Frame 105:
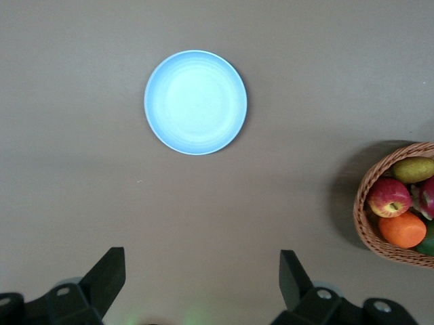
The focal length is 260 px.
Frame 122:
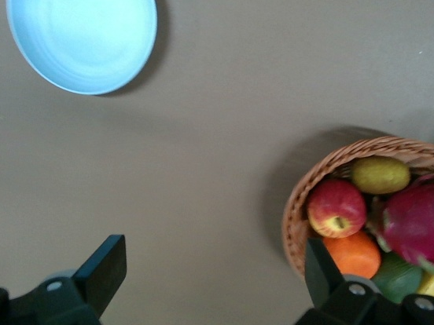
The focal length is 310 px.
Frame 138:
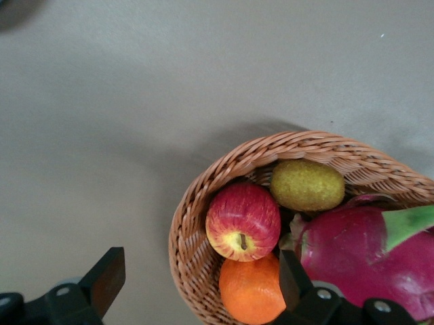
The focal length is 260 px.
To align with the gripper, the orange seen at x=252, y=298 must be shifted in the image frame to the left.
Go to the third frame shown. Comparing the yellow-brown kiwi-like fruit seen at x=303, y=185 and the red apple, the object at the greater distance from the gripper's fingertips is the yellow-brown kiwi-like fruit.
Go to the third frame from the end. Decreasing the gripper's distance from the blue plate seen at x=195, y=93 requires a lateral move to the left.
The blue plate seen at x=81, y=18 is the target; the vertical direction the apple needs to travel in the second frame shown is up.
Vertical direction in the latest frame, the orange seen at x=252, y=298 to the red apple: up.
